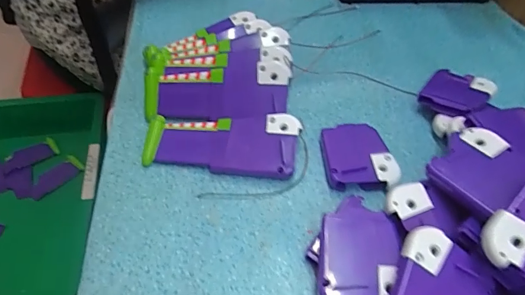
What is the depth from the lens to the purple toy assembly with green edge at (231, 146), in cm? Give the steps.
Opposite edges: (146, 133), (295, 147)
Real size across the line of sight ≈ 11.6 cm
Apparent size = √((295 − 146)² + (147 − 133)²) = 150 px
Focal length ≈ 400 px
Depth = focal length × real size / apparent size = 400 × 11.6 / 150 = 30.9 cm
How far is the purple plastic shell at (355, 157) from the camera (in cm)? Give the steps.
Opposite edges: (324, 166), (399, 166)
Real size across the line of sight ≈ 5.8 cm
Apparent size = 399 − 324 = 75 px
Depth = focal length × real size / apparent size = 400 × 5.8 / 75 = 30.9 cm
